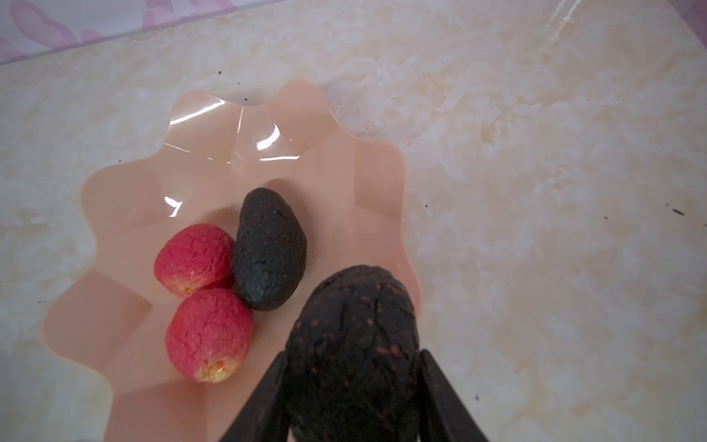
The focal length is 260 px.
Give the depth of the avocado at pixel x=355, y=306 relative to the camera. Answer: In this image, the depth of the avocado at pixel x=355, y=306 is roughly 7.8 centimetres.
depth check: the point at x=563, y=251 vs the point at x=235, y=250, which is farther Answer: Between the point at x=235, y=250 and the point at x=563, y=251, the one that lies farther from the camera is the point at x=563, y=251.
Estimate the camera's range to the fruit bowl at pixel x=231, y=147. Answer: The fruit bowl at pixel x=231, y=147 lies at roughly 23.0 centimetres from the camera.
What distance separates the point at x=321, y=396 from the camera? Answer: Along the camera's viewing axis, the point at x=321, y=396 is 7.2 centimetres out.
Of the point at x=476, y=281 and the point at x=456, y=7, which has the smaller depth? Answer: Looking at the point at x=476, y=281 and the point at x=456, y=7, what sits nearer the lens is the point at x=476, y=281.
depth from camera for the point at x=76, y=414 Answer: From where the picture was taken, the point at x=76, y=414 is about 20.9 centimetres away.
